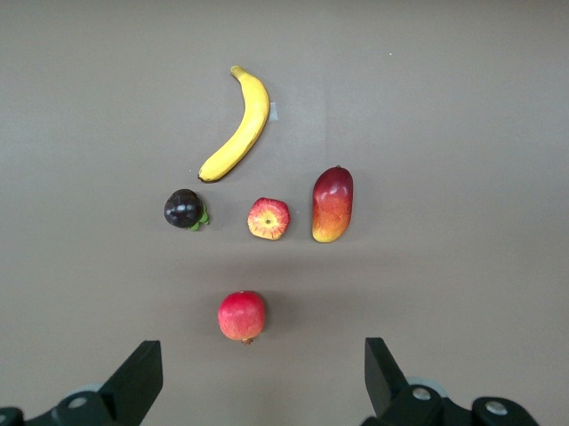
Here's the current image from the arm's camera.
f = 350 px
the spot at (451, 361) camera range: 61.1 centimetres
the spot at (135, 145) camera range: 57.6 centimetres
the spot at (328, 65) camera range: 55.8 centimetres
the spot at (359, 243) camera range: 58.9 centimetres
